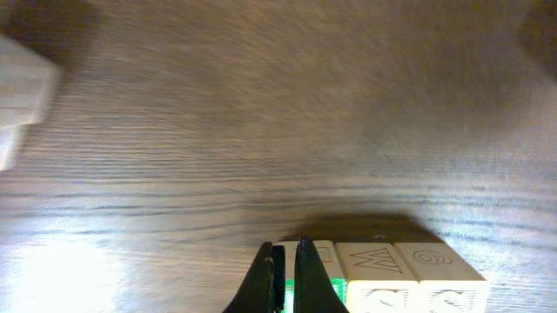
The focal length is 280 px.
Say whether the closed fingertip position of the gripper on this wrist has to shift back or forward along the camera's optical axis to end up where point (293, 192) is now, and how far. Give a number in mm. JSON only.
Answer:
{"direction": "forward", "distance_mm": 46}

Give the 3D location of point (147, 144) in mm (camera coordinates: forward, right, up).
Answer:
(136, -63, 6)

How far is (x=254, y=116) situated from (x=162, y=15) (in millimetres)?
60

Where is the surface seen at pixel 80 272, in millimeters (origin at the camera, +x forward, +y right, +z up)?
(152, -108, -63)

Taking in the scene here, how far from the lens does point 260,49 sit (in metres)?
0.13

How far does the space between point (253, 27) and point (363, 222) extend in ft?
0.35

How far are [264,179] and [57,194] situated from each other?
0.10m

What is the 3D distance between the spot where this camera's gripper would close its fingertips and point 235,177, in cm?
5.4

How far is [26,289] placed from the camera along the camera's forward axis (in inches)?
6.09

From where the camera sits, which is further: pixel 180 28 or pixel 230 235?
pixel 230 235

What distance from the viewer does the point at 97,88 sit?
13.0 cm

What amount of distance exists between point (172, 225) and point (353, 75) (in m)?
0.12

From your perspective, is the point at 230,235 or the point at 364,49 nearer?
the point at 364,49

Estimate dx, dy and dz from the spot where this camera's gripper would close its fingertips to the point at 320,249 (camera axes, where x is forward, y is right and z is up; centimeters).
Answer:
(4.4, 2.2, -1.2)

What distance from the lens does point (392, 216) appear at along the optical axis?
14.5 cm

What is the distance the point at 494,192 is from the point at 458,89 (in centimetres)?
5.7

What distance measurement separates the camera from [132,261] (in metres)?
0.15

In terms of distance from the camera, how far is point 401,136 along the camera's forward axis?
0.444 feet

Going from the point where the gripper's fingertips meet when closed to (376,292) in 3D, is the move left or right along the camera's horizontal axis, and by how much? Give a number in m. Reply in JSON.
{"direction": "right", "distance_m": 0.043}

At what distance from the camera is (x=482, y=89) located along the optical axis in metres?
0.13

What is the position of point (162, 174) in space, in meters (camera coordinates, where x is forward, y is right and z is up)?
(0.139, -0.057, -0.009)

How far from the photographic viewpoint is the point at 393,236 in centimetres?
14.7

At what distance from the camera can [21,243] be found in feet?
0.48

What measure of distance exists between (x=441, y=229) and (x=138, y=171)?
157 millimetres

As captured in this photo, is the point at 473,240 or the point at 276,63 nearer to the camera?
the point at 276,63
